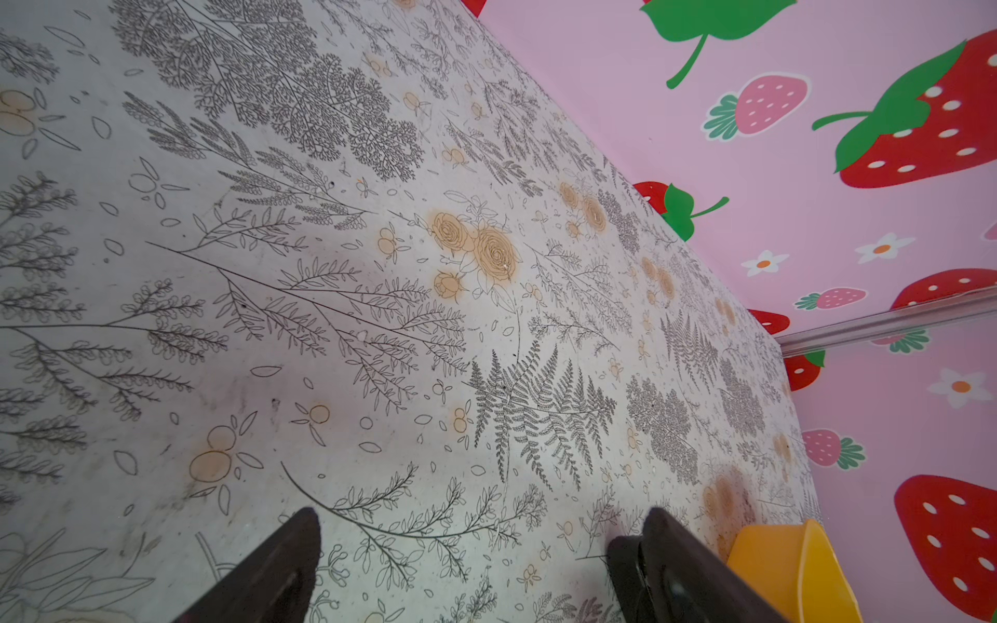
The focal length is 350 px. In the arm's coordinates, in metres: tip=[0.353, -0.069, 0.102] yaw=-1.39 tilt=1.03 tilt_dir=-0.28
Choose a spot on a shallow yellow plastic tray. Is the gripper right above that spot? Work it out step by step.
Shallow yellow plastic tray: pixel (784, 559)
Spot straight below the gripper: (361, 513)
Offset right in the image ≈ 0.368 m
Offset up in the image ≈ -0.047 m
Image right, in the arm's axes = (cos(yaw), sin(yaw)) = (cos(-1.39), sin(-1.39)) = (0.180, -0.984)
Image up, in the arm's axes = (-sin(yaw), cos(yaw)) = (0.984, 0.180)
Move = offset right · image right + offset up · image up = 0.368 · (0.180, -0.984) + (-0.047) · (0.984, 0.180) = (0.020, -0.371) m
Target = tip + move = (0.353, -0.069) + (0.020, -0.371) = (0.373, -0.440) m
Length of the move = √(0.020² + (-0.371)²) = 0.372 m
Lined up (within 0.02 m)? 0.372 ≥ 0.02, so no
